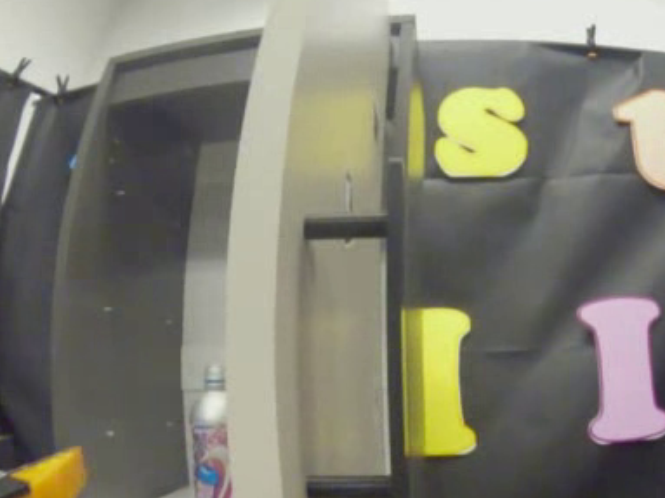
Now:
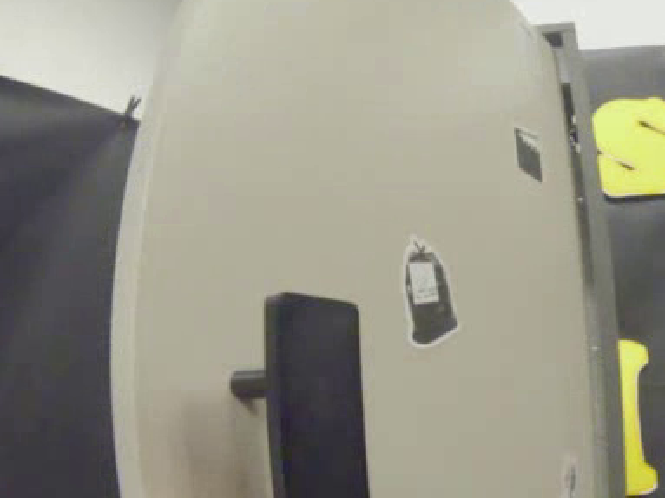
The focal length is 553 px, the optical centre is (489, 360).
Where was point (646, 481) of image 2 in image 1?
[464, 442]
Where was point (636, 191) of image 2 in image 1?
[472, 173]
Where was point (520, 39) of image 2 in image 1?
[357, 27]
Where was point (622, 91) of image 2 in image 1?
[472, 80]
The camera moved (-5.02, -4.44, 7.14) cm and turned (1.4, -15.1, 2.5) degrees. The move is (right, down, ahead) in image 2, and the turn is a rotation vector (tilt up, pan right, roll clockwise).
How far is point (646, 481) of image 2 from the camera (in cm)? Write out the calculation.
Same point in image 1: (464, 442)
Lens distortion: too large to triangulate
Depth by eye ≈ 93.3 cm
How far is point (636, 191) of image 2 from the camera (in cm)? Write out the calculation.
Same point in image 1: (472, 173)
Lens distortion: too large to triangulate
Depth by eye ≈ 98.5 cm
